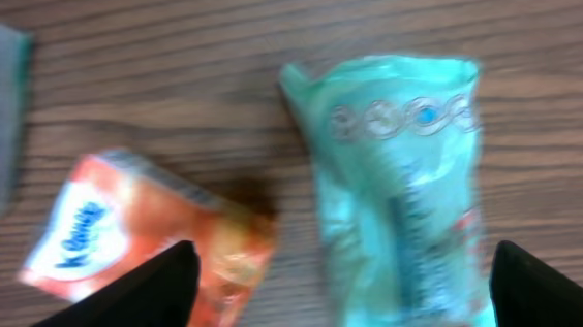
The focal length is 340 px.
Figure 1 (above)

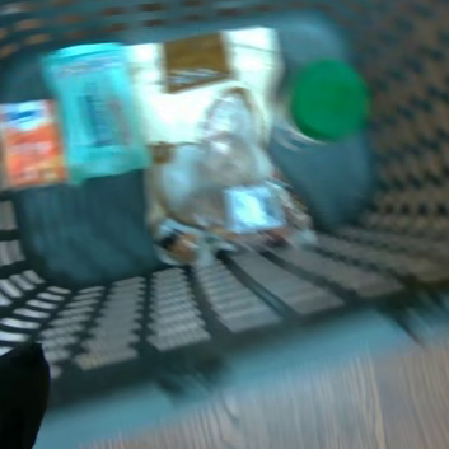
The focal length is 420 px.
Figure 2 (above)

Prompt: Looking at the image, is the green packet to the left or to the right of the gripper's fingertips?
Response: left

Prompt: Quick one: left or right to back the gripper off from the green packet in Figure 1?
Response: left

